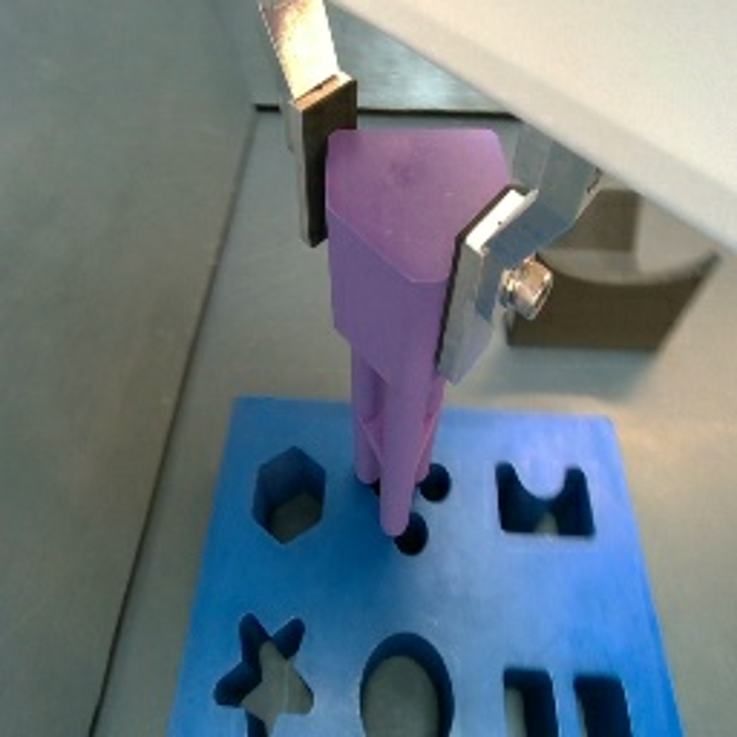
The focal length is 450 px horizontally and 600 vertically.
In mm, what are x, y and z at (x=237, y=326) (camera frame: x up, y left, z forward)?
(27, 99, 364)

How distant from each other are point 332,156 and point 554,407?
0.823ft

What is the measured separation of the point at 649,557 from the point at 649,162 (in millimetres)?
283

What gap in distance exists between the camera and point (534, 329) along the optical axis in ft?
1.100

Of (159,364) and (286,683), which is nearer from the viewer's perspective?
(286,683)

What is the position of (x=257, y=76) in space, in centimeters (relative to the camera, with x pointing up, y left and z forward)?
(25.1, 11.6, 50.7)

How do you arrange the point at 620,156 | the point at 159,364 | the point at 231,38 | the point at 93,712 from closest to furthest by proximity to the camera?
the point at 620,156 → the point at 93,712 → the point at 159,364 → the point at 231,38

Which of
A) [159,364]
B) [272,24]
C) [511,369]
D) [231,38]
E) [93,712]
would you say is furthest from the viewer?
[231,38]

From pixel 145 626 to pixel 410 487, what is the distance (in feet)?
0.591

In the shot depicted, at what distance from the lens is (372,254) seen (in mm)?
125

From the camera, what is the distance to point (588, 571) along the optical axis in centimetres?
22.8

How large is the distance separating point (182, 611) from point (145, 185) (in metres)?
0.223

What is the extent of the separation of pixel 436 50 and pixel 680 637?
0.297m

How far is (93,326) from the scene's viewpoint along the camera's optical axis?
26.9 centimetres

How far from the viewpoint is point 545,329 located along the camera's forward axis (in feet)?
1.097

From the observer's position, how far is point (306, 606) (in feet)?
0.731

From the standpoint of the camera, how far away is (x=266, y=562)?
0.232 metres

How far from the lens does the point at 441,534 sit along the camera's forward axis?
23.8 cm

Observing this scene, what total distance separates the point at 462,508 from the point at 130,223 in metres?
0.258

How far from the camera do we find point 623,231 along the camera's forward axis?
0.383m

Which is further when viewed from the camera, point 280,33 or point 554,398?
point 554,398

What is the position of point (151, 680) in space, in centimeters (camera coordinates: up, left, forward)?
(-13.2, 11.9, 25.4)

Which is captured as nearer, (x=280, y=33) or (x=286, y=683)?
(x=280, y=33)
